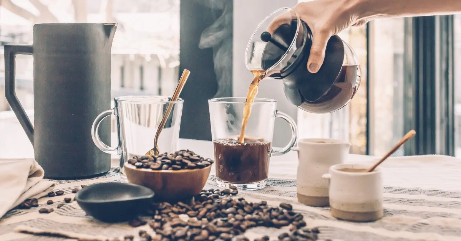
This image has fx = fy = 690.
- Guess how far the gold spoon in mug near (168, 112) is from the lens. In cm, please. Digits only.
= 87.7
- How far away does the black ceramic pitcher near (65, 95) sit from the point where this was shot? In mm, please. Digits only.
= 912
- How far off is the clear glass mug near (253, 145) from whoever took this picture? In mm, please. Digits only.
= 870
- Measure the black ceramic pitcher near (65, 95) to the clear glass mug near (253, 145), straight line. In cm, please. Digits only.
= 26.0
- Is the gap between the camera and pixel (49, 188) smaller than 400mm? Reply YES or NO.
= NO
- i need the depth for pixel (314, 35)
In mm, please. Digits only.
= 860
